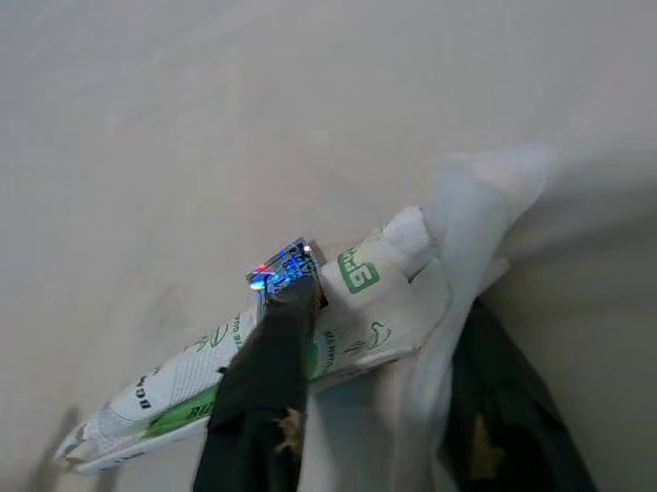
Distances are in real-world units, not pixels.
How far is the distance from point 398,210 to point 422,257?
0.02m

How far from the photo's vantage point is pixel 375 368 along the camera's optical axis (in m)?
0.10

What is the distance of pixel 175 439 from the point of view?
119mm

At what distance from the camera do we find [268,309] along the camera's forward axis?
89 mm

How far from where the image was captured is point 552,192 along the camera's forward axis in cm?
8.7

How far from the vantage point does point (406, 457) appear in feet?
0.27

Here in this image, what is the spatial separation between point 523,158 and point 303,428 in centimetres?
6.9

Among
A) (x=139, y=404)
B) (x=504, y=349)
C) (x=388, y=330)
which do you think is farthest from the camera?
(x=139, y=404)

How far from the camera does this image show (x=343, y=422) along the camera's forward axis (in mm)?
99

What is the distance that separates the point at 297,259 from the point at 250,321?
0.066ft

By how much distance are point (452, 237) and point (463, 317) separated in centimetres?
1.9

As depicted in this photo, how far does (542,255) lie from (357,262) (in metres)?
0.04

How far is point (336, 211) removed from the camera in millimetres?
122

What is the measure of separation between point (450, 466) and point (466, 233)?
4.4cm

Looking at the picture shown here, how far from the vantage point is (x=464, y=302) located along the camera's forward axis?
0.268 feet

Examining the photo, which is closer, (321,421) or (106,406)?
(321,421)

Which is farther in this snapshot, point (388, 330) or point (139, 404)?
point (139, 404)

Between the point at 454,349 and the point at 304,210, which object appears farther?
the point at 304,210

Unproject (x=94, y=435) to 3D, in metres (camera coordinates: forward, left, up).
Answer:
(0.123, 0.068, -0.057)

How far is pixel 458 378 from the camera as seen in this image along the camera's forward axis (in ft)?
0.23

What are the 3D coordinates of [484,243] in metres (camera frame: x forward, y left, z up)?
(0.084, -0.031, 0.000)

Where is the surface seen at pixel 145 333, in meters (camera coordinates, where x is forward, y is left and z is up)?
(0.142, 0.062, -0.031)

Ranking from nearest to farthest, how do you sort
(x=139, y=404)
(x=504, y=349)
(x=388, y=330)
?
(x=504, y=349) < (x=388, y=330) < (x=139, y=404)
